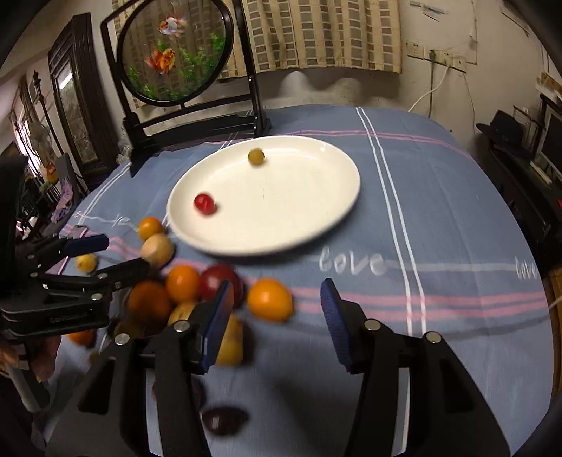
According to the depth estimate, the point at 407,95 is 740 millimetres from the camera.
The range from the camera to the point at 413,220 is 214 millimetres.
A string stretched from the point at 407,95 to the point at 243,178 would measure 960 millimetres.
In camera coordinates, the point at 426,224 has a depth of 206 millimetres.
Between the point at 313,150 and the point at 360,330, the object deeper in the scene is the point at 313,150.
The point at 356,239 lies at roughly 215 millimetres from the camera.
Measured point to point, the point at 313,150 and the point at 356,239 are 175 millimetres apart.
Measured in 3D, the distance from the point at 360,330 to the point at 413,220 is 193 millimetres.
